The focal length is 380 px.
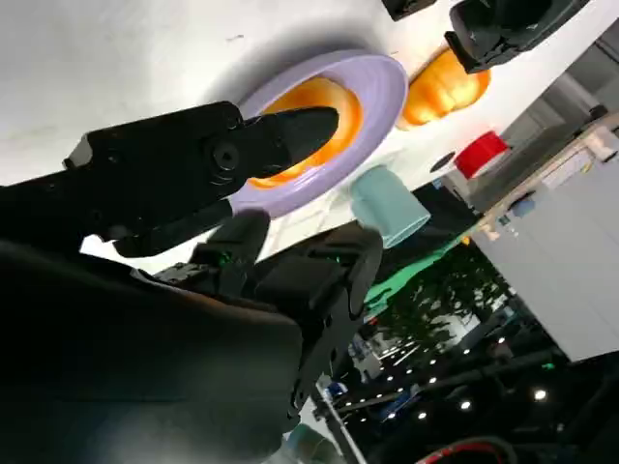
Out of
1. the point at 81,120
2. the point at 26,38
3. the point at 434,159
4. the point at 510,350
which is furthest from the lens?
the point at 510,350

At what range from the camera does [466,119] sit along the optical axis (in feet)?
1.923

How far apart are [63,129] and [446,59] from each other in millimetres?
319

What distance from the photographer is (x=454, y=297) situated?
4301 millimetres

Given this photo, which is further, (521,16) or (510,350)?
(510,350)

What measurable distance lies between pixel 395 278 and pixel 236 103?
36.27 inches

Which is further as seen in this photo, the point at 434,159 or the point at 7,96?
the point at 434,159

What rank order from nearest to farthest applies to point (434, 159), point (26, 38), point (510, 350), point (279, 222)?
point (26, 38), point (279, 222), point (434, 159), point (510, 350)

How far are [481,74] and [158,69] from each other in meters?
0.297

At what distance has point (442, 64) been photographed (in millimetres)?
352

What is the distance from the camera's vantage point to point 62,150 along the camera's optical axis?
0.669ft

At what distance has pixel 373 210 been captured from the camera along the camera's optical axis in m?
0.508

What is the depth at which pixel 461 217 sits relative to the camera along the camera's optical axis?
1181 mm

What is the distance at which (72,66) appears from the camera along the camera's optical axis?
169 millimetres

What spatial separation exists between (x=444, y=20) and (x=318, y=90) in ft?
0.490

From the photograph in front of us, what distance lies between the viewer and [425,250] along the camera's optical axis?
3.585 feet

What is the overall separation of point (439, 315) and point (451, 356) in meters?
0.826

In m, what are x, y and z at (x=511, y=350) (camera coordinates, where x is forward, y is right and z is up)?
(4.481, 2.396, -1.373)

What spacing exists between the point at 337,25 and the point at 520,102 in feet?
1.912

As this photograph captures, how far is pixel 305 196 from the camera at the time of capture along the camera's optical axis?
0.408 m

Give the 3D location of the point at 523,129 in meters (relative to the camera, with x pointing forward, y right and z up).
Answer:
(1.898, 1.079, 0.539)

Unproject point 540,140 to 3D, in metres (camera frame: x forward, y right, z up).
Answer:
(1.890, 1.158, 0.479)

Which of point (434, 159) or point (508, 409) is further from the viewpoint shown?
point (508, 409)
